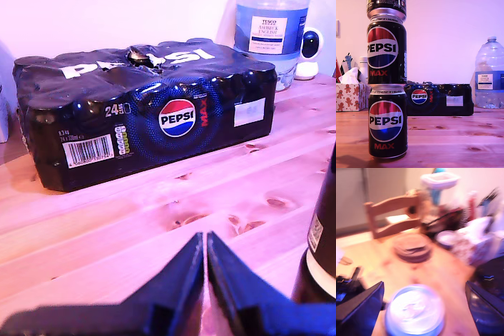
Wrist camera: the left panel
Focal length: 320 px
<question>Distance of the shrink-wrapped pepsi multipack seen at <147, 114> from camera < 80 cm? Write 1 for yes and 0 for no.</question>
<answer>1</answer>
<question>What depth would a depth sensor at the camera report for the point at <249, 242>? [centimeters]</question>
<answer>roughly 36.1 cm</answer>
<question>Say the depth of the point at <303, 232>. [centimeters]</question>
<answer>roughly 36.9 cm</answer>
<question>Between the point at <313, 160> and the point at <188, 236>, which is nearer the lens?</question>
<answer>the point at <188, 236></answer>
<question>Where along the depth axis is the point at <176, 160>, counting from the camera? [centimeters]</question>
<answer>roughly 50.7 cm</answer>
